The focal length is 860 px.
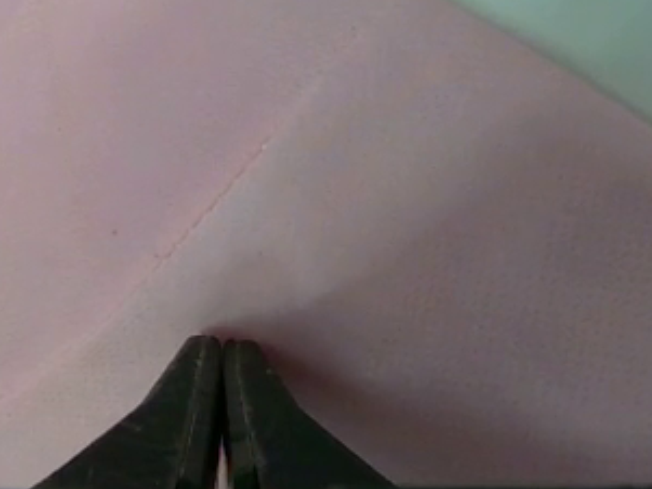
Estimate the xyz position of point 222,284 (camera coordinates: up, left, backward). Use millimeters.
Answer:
(-7, 19, -151)

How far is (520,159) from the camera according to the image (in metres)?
0.139

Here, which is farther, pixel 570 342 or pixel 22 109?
pixel 22 109

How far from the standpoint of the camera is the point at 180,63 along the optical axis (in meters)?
0.153

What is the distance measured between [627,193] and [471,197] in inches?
0.90

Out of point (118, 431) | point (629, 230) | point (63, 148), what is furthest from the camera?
point (63, 148)

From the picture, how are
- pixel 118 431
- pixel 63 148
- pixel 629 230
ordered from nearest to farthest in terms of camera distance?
pixel 118 431 → pixel 629 230 → pixel 63 148

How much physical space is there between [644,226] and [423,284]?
3.4cm

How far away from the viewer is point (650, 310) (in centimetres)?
13.5

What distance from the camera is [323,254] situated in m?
0.146

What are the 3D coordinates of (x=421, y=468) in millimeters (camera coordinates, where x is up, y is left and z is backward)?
(-38, -16, -146)

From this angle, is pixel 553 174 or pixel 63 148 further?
pixel 63 148

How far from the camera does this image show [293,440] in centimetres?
9.5

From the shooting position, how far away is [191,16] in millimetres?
152

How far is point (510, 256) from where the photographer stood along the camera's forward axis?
13.9cm

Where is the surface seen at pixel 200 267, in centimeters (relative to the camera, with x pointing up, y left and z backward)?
(-0.4, 2.3, -15.2)

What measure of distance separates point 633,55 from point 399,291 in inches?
1.99

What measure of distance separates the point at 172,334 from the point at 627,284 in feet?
0.251

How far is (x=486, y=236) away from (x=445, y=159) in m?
0.014

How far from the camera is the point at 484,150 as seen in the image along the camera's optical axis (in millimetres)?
140

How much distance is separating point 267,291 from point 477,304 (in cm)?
3.5

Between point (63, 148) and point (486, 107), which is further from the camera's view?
point (63, 148)

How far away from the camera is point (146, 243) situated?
0.156m
